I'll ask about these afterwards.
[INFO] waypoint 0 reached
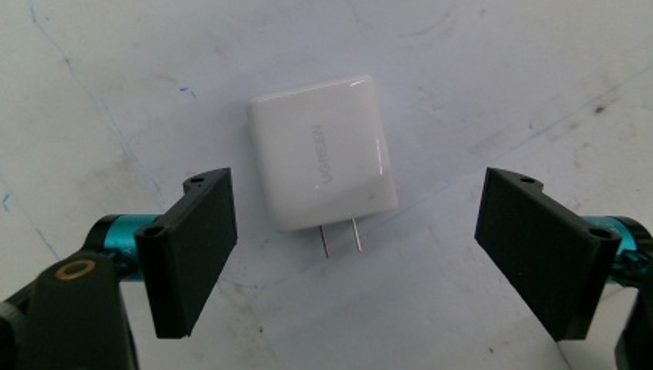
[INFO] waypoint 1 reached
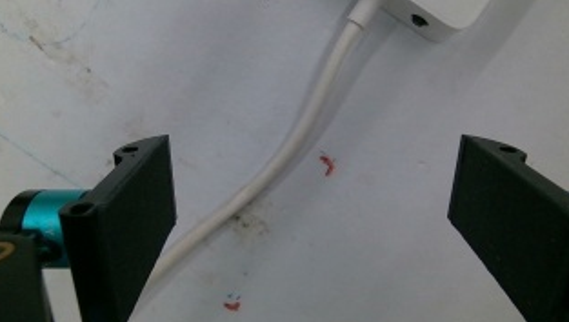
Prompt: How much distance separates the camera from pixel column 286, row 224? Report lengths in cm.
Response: Around 21.7 centimeters.

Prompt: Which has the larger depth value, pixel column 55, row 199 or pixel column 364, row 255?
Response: Pixel column 364, row 255.

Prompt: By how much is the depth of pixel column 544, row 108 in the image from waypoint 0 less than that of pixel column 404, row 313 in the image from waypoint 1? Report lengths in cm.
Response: 7.6 centimeters.

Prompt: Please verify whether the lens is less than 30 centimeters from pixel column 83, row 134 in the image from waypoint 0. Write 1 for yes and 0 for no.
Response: 1

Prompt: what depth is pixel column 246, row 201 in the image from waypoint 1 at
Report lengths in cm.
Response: Around 21.4 centimeters.

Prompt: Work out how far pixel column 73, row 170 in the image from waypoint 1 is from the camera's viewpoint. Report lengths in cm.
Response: Around 22.0 centimeters.

